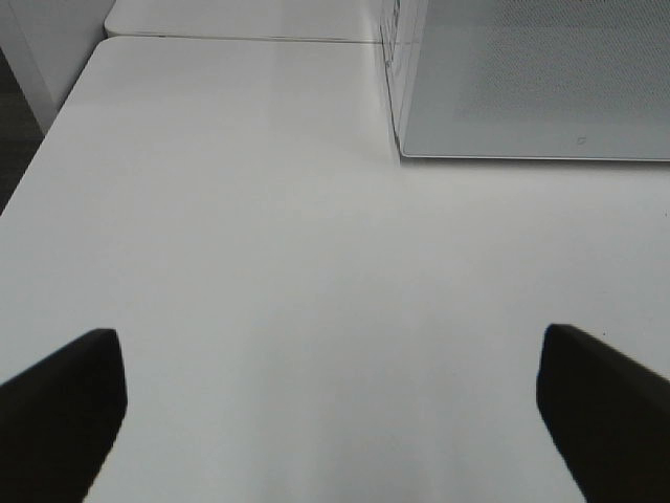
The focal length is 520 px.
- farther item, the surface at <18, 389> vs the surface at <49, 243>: the surface at <49, 243>
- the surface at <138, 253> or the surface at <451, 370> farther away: the surface at <138, 253>
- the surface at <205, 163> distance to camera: 526 millimeters
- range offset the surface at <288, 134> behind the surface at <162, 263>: 123 millimeters
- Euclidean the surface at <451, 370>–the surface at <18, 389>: 335 millimeters
